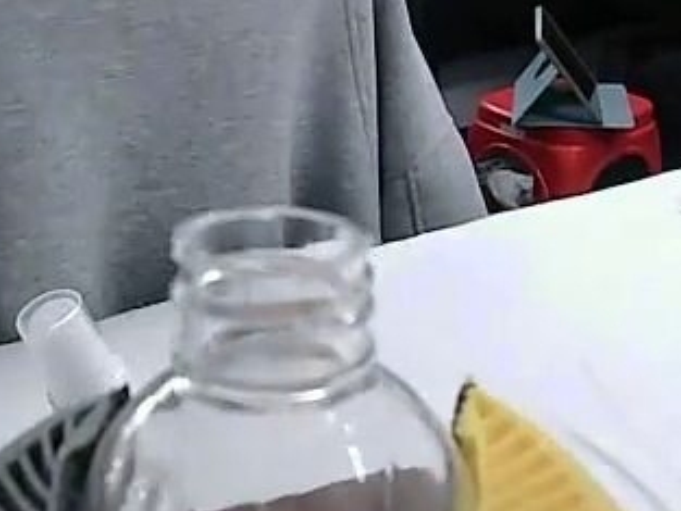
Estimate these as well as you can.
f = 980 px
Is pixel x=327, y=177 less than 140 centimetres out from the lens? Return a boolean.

True

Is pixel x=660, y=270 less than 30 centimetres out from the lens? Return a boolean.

False

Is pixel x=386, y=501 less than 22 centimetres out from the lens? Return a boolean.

True

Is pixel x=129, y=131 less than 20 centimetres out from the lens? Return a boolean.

False

